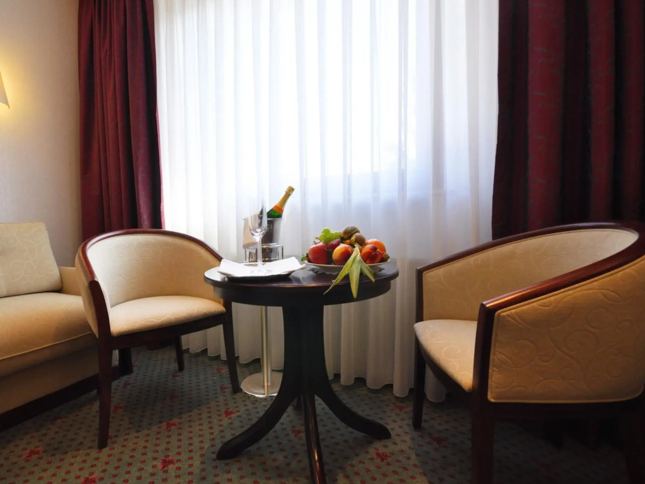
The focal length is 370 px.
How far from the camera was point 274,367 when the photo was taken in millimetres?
2236

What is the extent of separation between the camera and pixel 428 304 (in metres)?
1.52

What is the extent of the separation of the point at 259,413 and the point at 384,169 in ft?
4.35

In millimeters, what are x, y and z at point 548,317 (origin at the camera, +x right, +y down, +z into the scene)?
(546, 183, 917)

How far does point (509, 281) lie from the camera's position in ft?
4.72

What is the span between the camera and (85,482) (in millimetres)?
1226

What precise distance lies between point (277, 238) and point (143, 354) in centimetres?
152

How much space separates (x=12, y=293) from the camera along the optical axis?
1.93 metres

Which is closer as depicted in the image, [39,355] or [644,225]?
[644,225]

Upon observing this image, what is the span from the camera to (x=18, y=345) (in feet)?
4.72

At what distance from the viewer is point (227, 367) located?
226 cm

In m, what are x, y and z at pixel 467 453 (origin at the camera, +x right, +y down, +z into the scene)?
(0.54, 0.79, 1.39)

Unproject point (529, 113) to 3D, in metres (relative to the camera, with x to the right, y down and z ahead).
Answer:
(0.83, -0.52, 1.52)

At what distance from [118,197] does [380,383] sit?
2187 mm

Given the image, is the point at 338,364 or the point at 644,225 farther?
the point at 338,364

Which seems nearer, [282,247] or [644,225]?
[644,225]

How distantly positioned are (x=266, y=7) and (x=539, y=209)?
1.84 m

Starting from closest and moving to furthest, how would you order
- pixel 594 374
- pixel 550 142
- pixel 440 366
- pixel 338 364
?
pixel 594 374, pixel 440 366, pixel 550 142, pixel 338 364

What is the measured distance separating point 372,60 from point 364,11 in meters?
0.27

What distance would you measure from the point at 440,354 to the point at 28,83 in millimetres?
3183

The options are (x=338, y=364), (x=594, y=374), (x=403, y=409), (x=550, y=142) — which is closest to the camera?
(x=594, y=374)

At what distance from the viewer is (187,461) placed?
134 centimetres

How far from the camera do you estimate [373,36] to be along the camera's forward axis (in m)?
1.83
